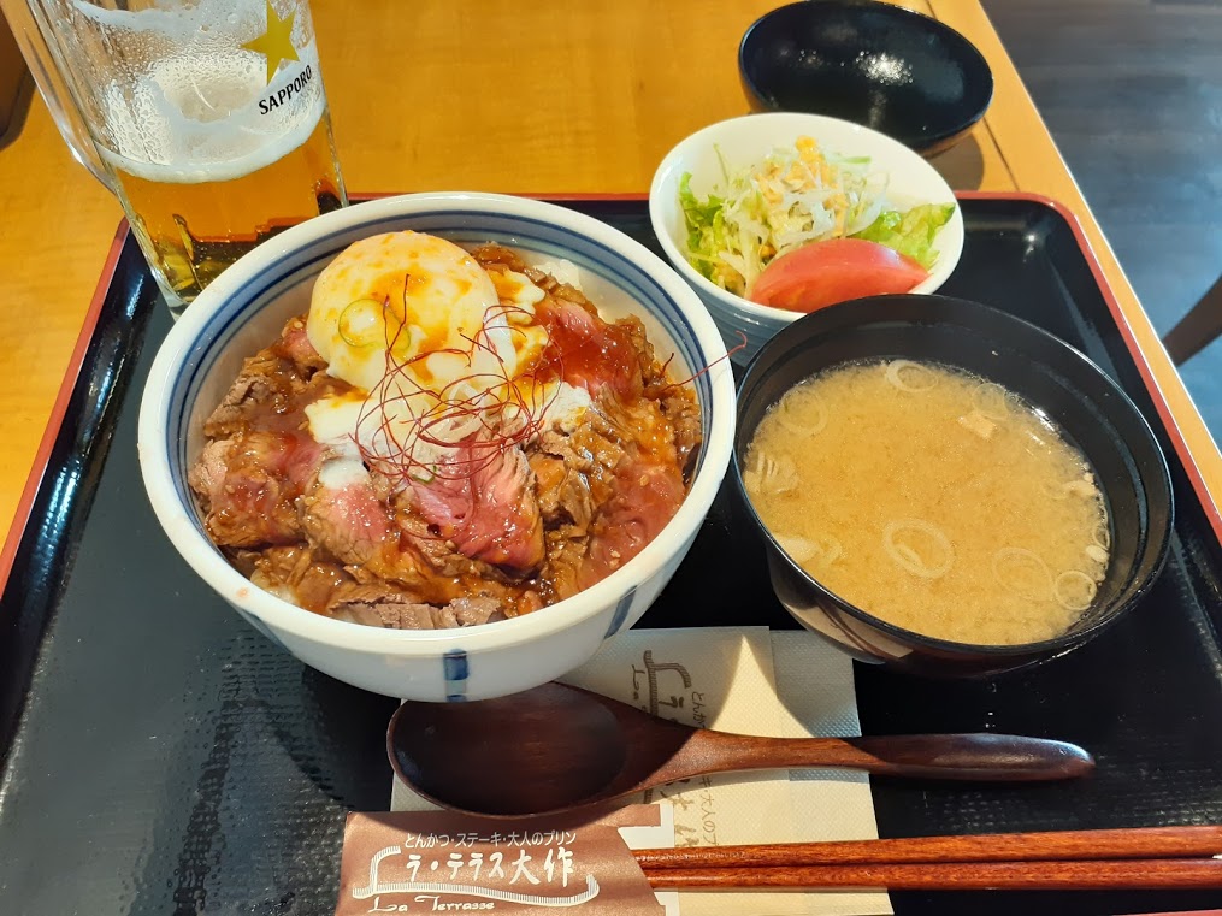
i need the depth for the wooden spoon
31 cm
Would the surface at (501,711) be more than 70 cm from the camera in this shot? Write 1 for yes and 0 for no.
0
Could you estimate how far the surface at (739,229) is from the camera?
44 cm
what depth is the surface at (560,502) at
30 cm
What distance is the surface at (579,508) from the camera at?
30 cm
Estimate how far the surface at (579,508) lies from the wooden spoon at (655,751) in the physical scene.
7 cm
